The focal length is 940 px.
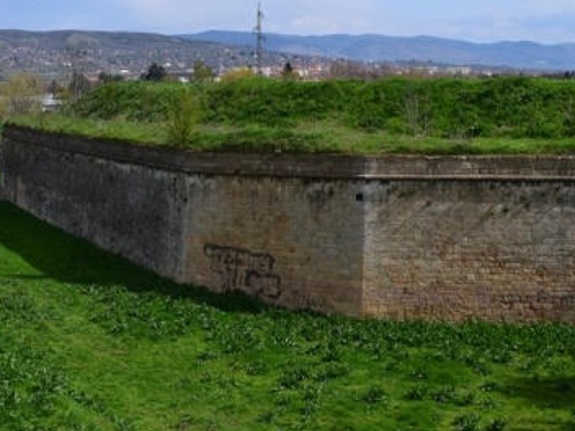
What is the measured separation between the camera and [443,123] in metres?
18.9

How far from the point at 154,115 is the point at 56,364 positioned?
1155 centimetres

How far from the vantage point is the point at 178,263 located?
62.6ft

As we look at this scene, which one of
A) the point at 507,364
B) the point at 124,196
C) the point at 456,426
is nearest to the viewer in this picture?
the point at 456,426

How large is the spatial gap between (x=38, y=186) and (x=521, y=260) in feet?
54.7

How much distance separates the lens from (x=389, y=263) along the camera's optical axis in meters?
16.8

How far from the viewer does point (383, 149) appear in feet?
56.0

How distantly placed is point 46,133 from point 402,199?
1439cm

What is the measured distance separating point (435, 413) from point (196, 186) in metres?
7.77

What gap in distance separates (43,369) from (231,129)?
26.7 feet

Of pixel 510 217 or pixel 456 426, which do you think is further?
pixel 510 217

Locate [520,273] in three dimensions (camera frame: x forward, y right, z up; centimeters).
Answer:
(1674, 397, -99)

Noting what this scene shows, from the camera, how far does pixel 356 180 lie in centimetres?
1689

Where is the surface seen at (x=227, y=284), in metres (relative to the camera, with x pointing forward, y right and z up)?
(18.41, -1.17, -1.35)

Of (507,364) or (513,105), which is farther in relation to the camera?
(513,105)

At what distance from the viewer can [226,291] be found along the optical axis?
1838 cm

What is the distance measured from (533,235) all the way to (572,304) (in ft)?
4.40

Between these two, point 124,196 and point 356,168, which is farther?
point 124,196

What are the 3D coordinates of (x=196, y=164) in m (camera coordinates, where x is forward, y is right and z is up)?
(18.69, -1.81, 1.03)

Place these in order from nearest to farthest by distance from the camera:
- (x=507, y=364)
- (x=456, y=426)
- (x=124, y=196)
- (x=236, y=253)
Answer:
(x=456, y=426) → (x=507, y=364) → (x=236, y=253) → (x=124, y=196)

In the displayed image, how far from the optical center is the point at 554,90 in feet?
61.5

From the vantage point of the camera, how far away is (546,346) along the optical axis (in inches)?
617

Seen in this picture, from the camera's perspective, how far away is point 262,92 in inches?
876
